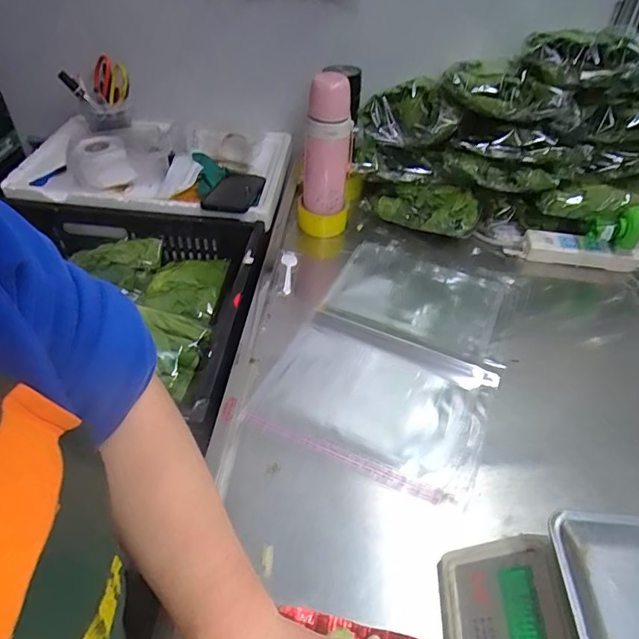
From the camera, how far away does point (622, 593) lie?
0.360 meters

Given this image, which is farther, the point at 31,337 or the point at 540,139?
the point at 540,139

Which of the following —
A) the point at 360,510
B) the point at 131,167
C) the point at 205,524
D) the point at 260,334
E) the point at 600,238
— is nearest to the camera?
the point at 205,524

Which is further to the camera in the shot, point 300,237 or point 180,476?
point 300,237

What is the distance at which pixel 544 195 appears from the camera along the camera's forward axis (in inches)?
32.00

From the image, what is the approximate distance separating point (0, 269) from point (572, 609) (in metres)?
0.409

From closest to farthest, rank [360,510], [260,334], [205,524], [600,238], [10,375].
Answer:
[10,375], [205,524], [360,510], [260,334], [600,238]

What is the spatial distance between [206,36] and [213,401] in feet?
2.184

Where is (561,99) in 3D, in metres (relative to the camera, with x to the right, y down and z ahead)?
(0.355, -0.322, 0.707)

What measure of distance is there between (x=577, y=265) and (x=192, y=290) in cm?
63.9

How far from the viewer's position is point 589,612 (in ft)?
1.145

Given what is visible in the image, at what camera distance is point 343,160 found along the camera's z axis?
760mm

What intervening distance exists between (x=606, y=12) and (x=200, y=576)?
101.2 centimetres

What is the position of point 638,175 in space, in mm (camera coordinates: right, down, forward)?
(514, -232, 777)

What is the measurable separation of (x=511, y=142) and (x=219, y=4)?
0.530m

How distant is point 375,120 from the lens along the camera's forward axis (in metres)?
0.819

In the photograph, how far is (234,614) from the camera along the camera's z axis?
0.319m

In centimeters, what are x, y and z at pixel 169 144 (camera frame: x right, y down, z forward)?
(-27.5, -32.1, 88.4)

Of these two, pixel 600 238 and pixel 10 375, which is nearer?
pixel 10 375

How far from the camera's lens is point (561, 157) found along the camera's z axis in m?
0.772

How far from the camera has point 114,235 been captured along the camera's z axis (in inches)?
32.28

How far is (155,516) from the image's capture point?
1.046 ft

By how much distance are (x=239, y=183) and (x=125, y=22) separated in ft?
1.109
